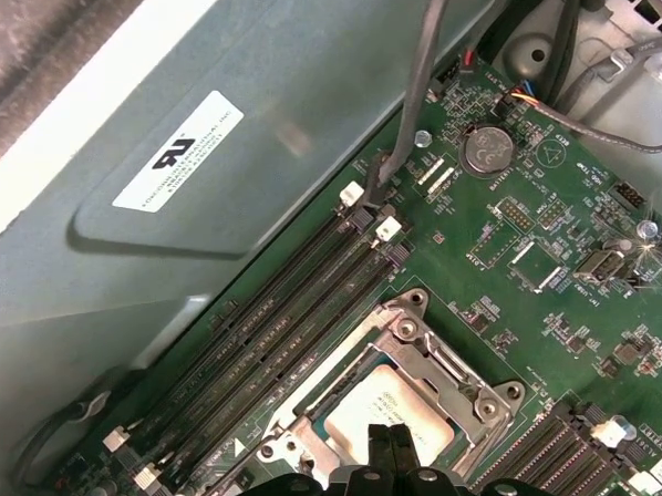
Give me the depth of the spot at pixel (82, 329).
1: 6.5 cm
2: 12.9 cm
2

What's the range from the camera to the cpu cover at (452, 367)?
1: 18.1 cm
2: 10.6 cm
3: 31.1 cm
1

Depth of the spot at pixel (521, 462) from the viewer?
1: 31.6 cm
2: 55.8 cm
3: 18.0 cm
3

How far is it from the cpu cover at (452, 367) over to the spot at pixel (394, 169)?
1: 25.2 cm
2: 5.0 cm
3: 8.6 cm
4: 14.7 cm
3

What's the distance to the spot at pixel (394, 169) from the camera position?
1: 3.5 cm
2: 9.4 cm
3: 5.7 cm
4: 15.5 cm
4

